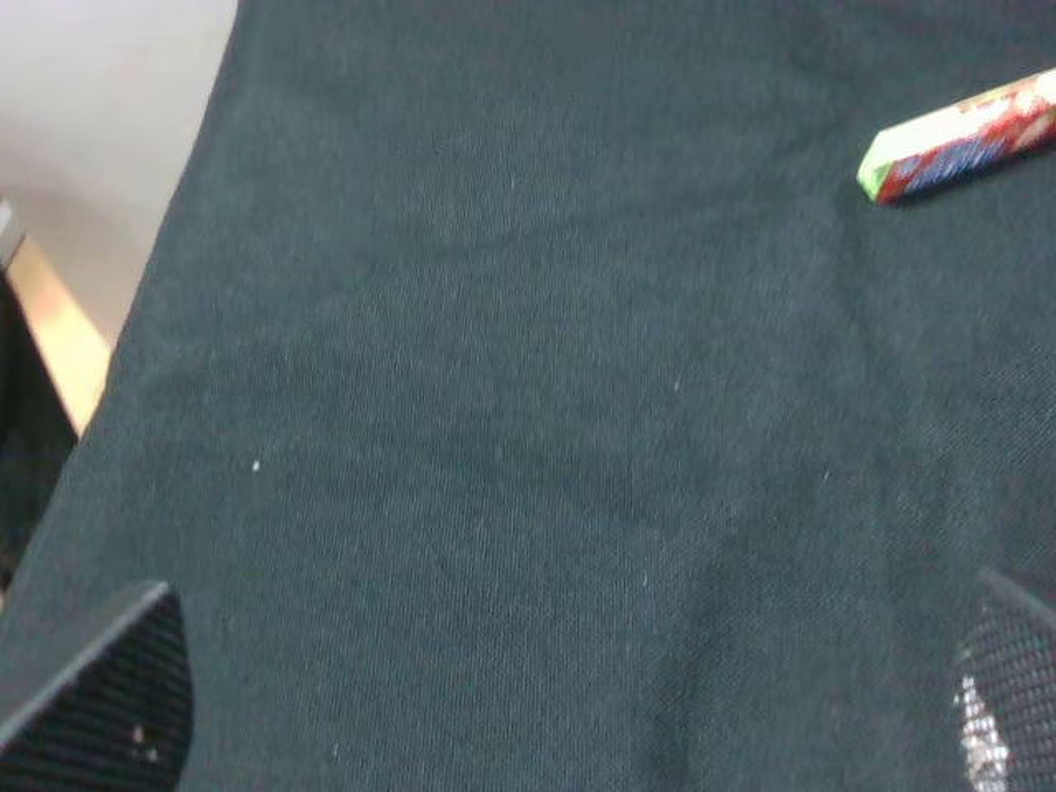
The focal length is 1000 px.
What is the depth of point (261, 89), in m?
0.500
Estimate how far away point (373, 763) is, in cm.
34.1
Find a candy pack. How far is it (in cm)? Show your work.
Pixel: (961, 146)
Opposite edges: (949, 106), (973, 170)
Size in the image = √((973 - 949)² + (170 - 106)²) = 68 px
True size ≈ 3.3 cm
Distance = focal length · true size / size in the image = 1000 · 3.3 / 68 = 48.5 cm
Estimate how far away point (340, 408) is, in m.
0.408
